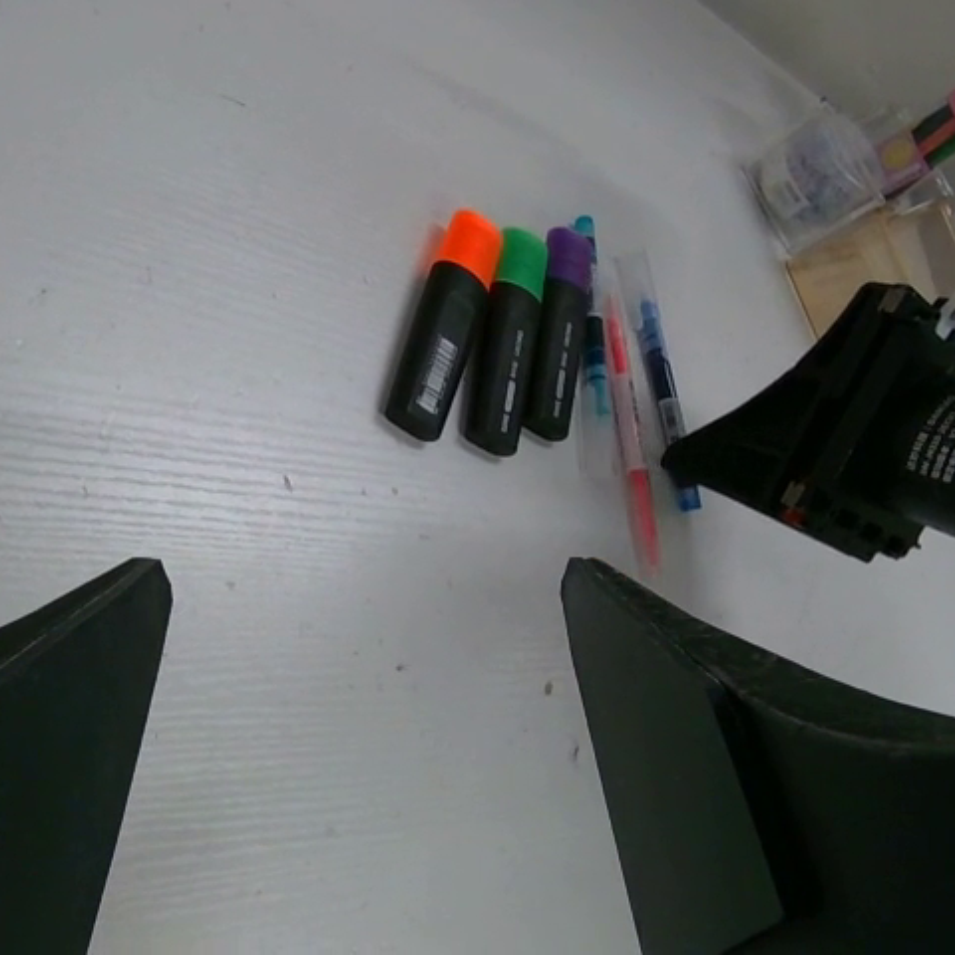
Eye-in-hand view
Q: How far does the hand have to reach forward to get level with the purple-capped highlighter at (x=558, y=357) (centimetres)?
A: 17.1
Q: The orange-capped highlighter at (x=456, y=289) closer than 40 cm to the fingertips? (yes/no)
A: yes
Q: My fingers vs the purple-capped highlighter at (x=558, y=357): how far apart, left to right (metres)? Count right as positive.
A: +0.077
